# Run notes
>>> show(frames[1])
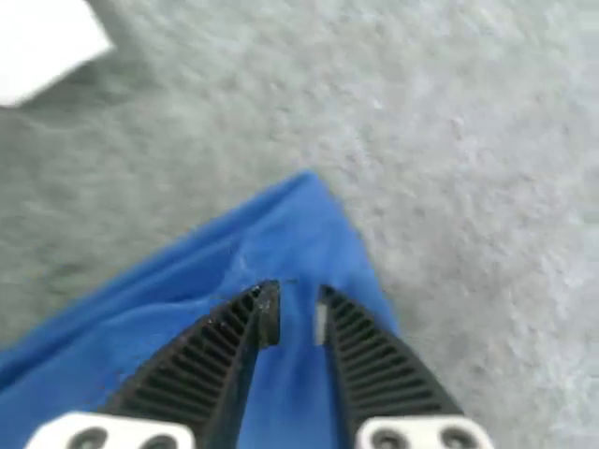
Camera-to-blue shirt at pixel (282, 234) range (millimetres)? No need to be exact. Its depth is about 146 millimeters.
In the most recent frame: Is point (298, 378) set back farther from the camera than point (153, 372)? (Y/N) Y
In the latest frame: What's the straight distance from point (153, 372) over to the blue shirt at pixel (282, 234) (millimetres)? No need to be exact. ~68 millimeters
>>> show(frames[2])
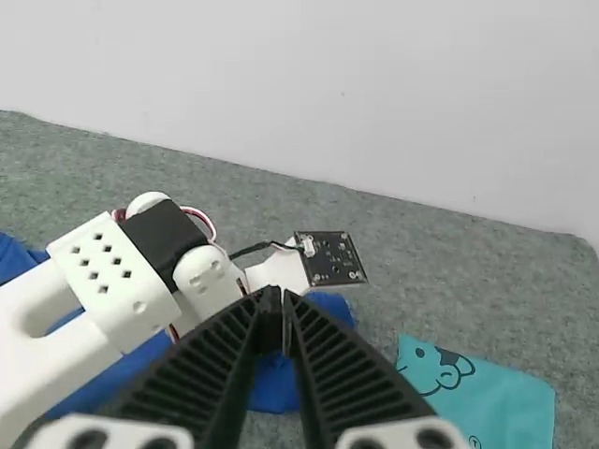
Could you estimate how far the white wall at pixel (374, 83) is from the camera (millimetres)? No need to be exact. About 503 millimeters from the camera.
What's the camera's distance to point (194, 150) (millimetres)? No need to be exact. About 580 millimeters from the camera.
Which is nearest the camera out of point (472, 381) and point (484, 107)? Point (472, 381) is the nearer one.
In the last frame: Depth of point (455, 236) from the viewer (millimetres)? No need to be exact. It's about 584 millimeters away.
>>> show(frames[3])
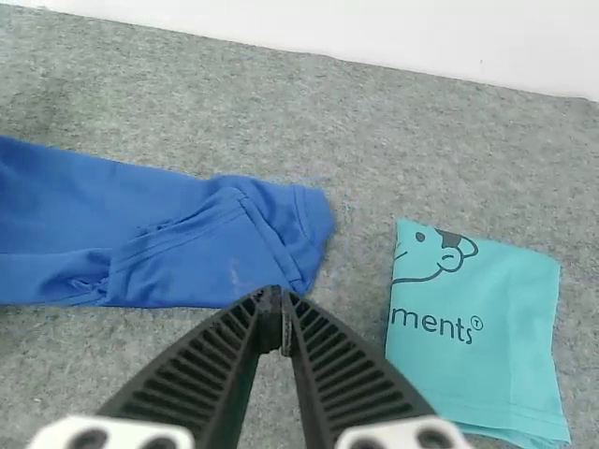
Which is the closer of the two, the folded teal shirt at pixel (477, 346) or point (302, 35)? Closer: the folded teal shirt at pixel (477, 346)
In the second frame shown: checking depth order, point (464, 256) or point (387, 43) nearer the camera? It looks like point (387, 43) is nearer.
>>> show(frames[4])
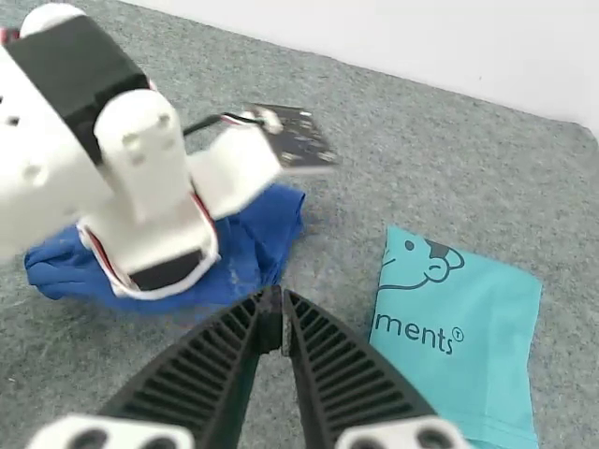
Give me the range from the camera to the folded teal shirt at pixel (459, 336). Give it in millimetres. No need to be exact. That's 336 millimeters.
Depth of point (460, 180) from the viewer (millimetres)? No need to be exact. About 474 millimeters.
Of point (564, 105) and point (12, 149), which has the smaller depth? Point (12, 149) is closest.
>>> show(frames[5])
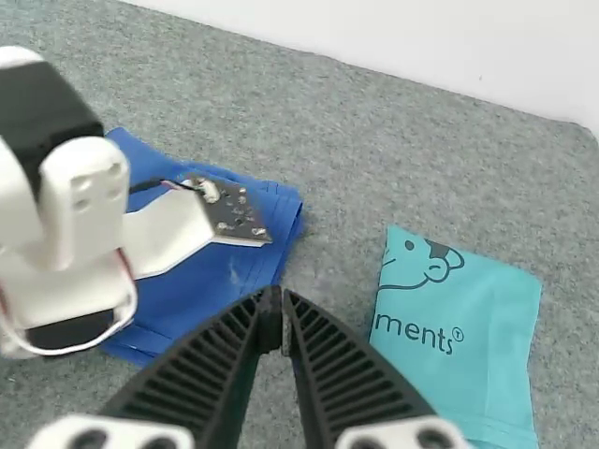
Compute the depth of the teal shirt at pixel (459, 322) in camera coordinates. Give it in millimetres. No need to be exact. 343 millimeters from the camera.
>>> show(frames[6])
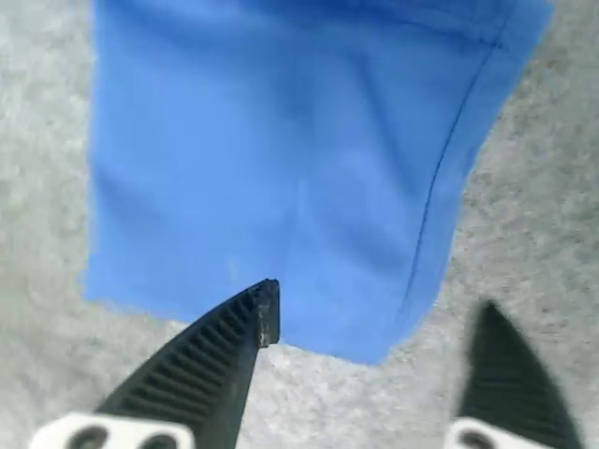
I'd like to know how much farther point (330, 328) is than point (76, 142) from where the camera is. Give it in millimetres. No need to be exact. 30 millimeters, approximately.
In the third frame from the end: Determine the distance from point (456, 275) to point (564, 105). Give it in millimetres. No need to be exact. About 374 millimeters apart.
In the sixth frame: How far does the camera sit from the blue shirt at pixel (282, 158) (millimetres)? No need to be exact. Roughly 179 millimeters from the viewpoint.
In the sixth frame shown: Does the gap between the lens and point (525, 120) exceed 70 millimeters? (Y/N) Y
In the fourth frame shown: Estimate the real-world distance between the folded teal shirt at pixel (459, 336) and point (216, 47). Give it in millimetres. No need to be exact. Straight line: 391 millimeters.
